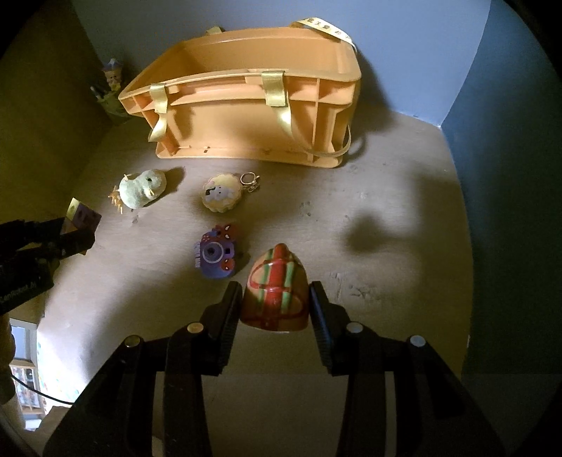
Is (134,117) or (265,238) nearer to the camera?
(265,238)

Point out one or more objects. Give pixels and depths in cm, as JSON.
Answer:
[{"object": "glossy cone", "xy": [275, 291], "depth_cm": 9.9}]

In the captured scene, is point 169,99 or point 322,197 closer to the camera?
point 169,99

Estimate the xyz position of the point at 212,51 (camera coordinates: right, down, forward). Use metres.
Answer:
(-0.107, -0.301, 0.262)

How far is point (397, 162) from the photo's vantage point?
278 millimetres

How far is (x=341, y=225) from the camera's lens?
9.77 inches

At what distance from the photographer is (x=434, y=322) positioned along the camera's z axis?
0.193 m

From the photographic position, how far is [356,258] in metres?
0.232

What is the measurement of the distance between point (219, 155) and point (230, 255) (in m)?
0.148

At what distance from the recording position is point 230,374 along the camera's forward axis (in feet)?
0.634

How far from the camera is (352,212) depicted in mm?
253

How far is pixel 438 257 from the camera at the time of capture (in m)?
0.221

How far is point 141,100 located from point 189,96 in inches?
2.74

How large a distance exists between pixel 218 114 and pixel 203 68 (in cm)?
18.0

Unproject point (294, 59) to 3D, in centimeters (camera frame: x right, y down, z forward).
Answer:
(3.0, -27.2, 26.7)

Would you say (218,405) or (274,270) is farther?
(218,405)

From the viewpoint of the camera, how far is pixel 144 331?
0.214 metres

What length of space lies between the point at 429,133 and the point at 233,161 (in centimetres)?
36.3
